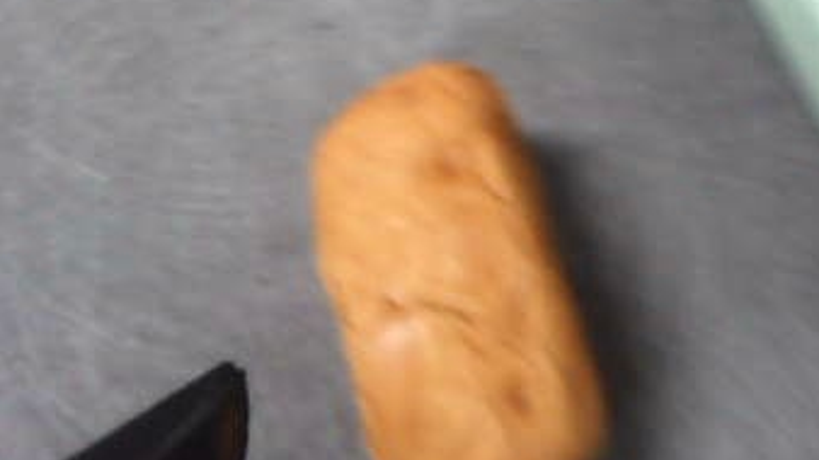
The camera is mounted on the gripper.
axial distance tip to the potato at pixel (459, 291) = 78 mm
left/right shift for the potato at pixel (459, 291) = 16 mm left
